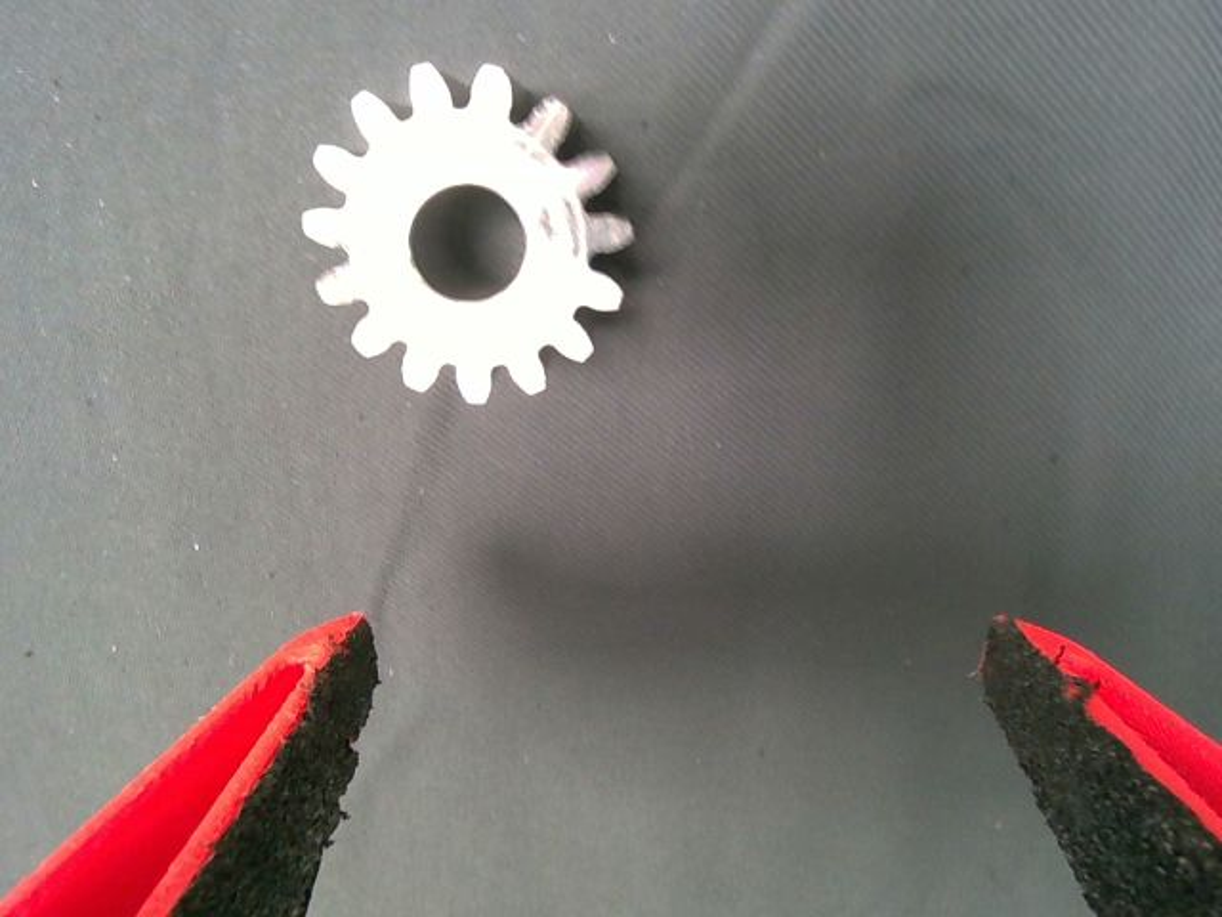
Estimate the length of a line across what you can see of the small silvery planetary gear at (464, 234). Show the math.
Physical span ≈ 4.0 cm
Opposite edges: (382, 352), (559, 101)
Apparent span = √((559 - 382)² + (352 - 101)²) = 307 px
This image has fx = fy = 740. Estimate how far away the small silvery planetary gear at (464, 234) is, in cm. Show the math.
Distance = focal length × physical span / apparent span = 740 × 4.0 / 307 = 9.6 cm
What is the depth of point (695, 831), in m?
0.16
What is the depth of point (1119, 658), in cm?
14.7
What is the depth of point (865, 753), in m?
0.16
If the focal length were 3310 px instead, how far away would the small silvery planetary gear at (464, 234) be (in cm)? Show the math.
Distance = focal length × physical span / apparent span = 3310 × 4.0 / 307 = 43.1 cm
